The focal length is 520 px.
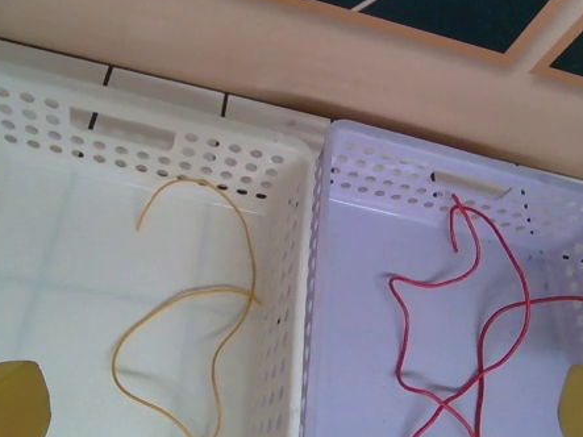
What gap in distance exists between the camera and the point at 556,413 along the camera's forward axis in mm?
396

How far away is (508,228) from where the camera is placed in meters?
0.45

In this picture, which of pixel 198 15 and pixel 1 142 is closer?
pixel 1 142

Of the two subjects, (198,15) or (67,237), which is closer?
(67,237)

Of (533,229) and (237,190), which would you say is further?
(533,229)

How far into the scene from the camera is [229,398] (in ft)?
1.10

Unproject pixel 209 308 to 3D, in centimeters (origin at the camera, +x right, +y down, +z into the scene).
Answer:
(-5.6, 6.1, 35.9)

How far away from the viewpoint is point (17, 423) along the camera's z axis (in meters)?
0.09

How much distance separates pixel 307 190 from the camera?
34.0 cm

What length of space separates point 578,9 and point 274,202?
0.27 meters

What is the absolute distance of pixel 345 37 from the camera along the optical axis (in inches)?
16.04

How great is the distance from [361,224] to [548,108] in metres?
0.21

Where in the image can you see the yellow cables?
(252, 275)

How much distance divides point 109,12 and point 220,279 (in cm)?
22.2

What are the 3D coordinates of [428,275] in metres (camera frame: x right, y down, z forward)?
(0.111, 0.046, 0.423)

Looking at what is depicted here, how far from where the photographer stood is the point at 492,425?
37.8 cm

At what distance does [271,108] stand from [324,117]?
5.2 centimetres

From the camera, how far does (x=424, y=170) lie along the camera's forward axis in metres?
0.39
